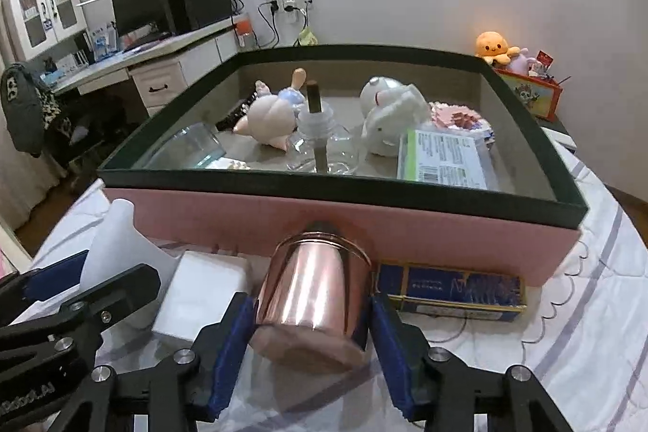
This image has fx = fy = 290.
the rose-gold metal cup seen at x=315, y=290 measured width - 42 mm.
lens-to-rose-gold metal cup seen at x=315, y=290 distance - 105 mm.
